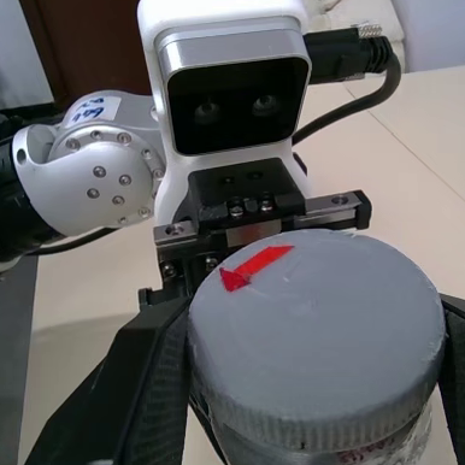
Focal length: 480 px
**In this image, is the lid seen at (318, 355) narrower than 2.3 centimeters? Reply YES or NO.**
NO.

